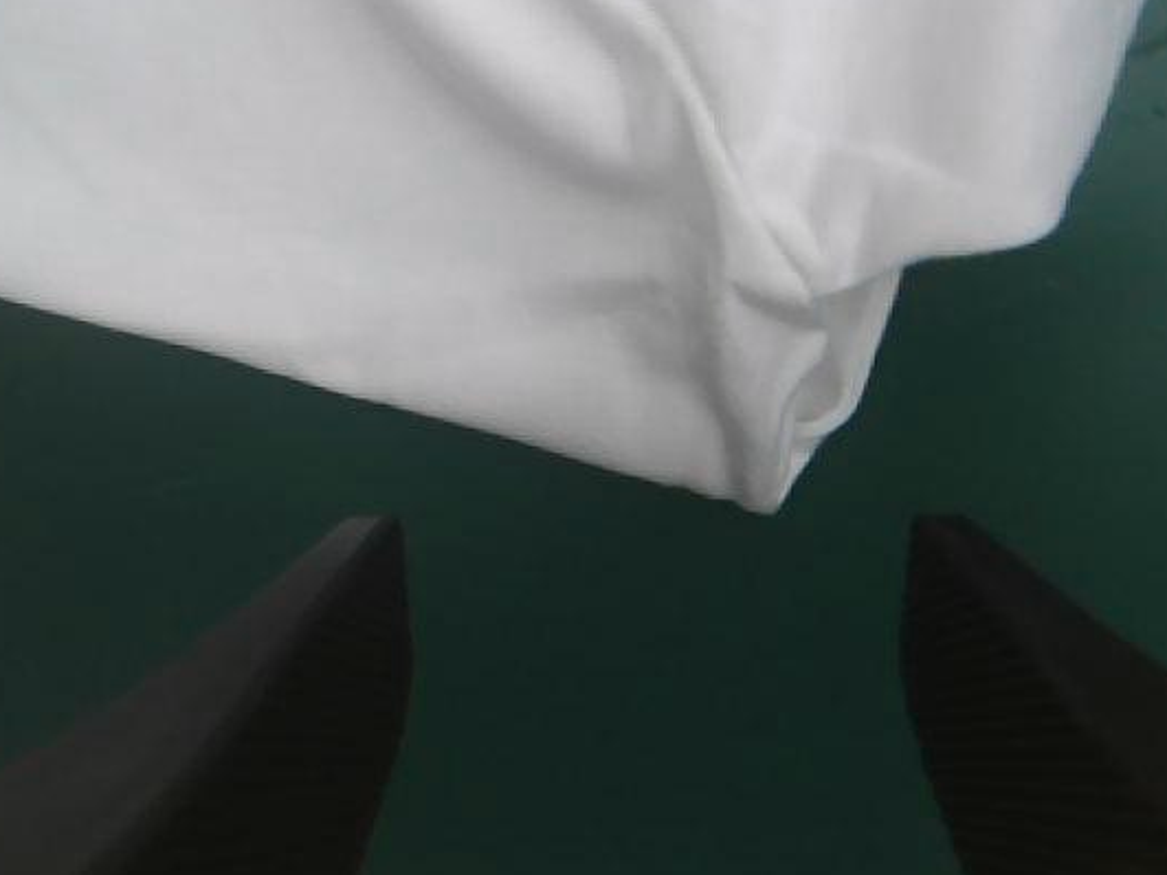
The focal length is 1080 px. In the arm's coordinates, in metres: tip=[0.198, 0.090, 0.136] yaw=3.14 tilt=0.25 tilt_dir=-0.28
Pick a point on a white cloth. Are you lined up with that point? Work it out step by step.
White cloth: pixel (557, 141)
Going straight down, the gripper lands at: (724, 417)
Gap right in the picture ~ -0.028 m
Gap up in the picture ~ 0.042 m
Picture right, in the arm's axes = (cos(yaw), sin(yaw)) = (cos(3.14), sin(3.14)) = (-1.000, 0.002)
Picture up, in the arm's axes = (-sin(yaw), cos(yaw)) = (-0.002, -1.000)
Move = gap right * picture right + gap up * picture up = -0.028 * (-1.000, 0.002) + 0.042 * (-0.002, -1.000) = (0.028, -0.042) m
New position = tip + move = (0.198, 0.090) + (0.028, -0.042) = (0.226, 0.048) m
Length of the move = sqrt(0.028**2 + (-0.042)**2) = 0.050 m
Lined up (within 0.02 m)? 0.050 >= 0.02, so no
